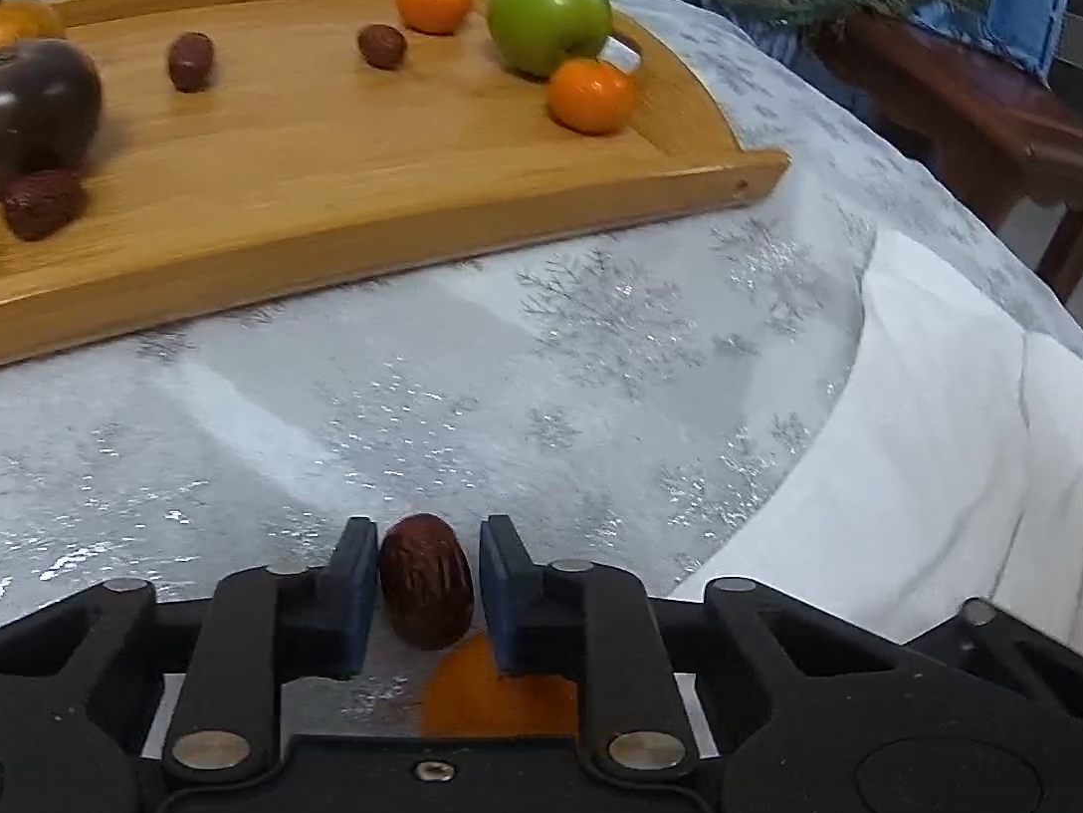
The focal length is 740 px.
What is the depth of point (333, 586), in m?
0.107
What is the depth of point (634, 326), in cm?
23.8
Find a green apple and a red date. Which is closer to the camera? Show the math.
Green apple: pixel (549, 17), depth ≈ 30.8 cm
Red date: pixel (425, 592), depth ≈ 14.3 cm
Comparison: 14.3 < 30.8
Answer: red date
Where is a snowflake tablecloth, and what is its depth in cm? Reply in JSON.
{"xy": [538, 366], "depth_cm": 22.0}
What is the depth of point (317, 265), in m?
0.214
